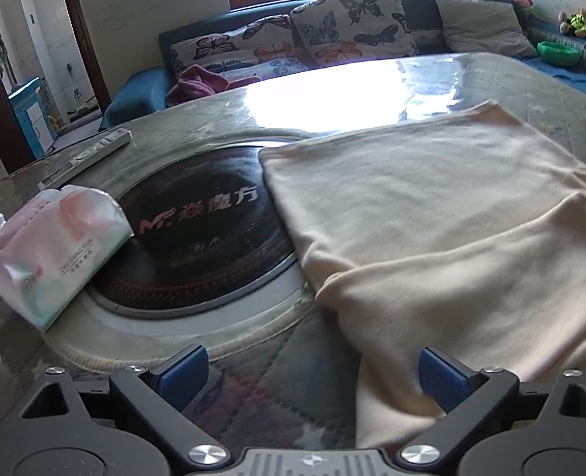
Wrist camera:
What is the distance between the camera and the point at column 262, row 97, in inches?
19.9 in
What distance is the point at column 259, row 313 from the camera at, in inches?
8.4 in
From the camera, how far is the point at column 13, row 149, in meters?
1.800 m
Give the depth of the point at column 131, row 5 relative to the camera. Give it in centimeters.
147.9 cm
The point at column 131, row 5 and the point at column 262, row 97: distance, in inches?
63.8 in
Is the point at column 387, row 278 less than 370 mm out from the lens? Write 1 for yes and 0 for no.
1
